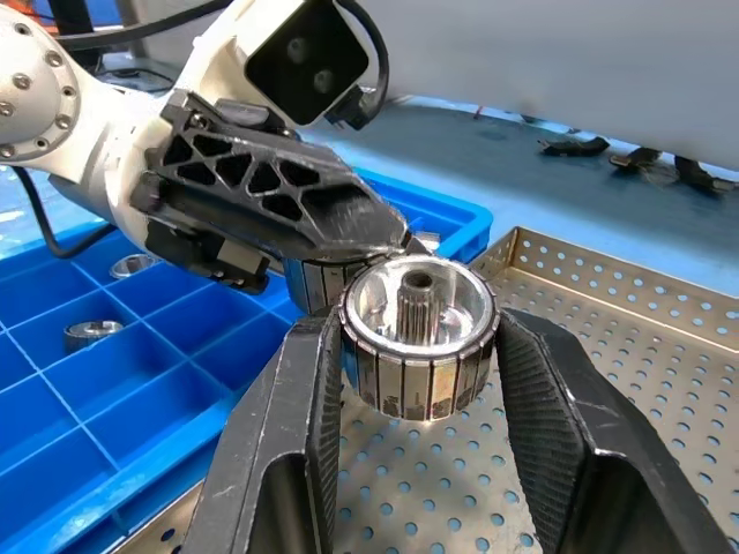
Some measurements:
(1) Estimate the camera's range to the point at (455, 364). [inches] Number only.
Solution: 3
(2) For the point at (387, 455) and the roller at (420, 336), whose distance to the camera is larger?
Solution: point at (387, 455)
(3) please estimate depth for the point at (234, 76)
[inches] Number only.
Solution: 6
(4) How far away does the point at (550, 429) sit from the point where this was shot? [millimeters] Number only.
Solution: 67
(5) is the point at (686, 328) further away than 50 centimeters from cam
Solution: No
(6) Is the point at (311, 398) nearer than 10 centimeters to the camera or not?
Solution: Yes
